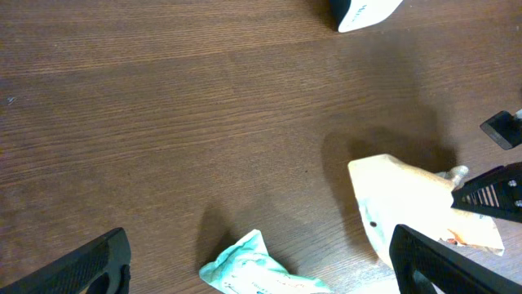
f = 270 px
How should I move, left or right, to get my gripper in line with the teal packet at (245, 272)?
Left, I think.
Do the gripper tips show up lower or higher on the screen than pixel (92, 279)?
The gripper tips are higher in the photo.
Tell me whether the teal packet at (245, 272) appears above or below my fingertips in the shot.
In the shot, the teal packet at (245, 272) is below the fingertips.
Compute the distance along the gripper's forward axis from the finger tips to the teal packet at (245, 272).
10.9 cm in the pointing direction.
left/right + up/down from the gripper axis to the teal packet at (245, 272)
Shift 1.5 cm left and 15.3 cm down.
